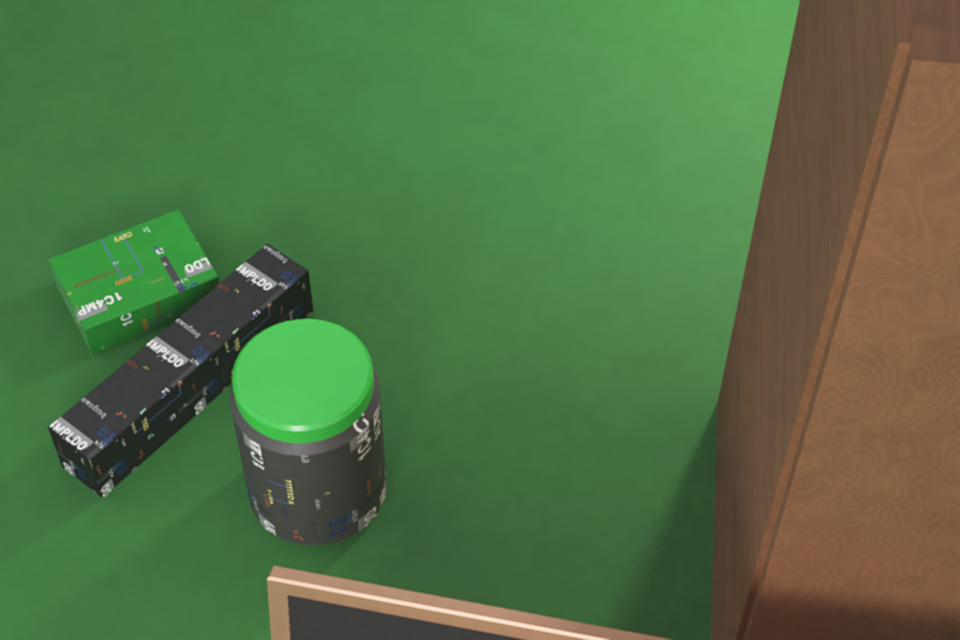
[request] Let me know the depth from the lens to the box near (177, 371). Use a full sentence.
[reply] The depth of the box near (177, 371) is 966 mm.
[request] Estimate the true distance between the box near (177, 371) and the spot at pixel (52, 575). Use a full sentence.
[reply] The distance from the box near (177, 371) to the spot at pixel (52, 575) is 138 mm.
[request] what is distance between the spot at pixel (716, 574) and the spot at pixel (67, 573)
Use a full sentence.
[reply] The actual distance between the spot at pixel (716, 574) and the spot at pixel (67, 573) is close to 370 mm.
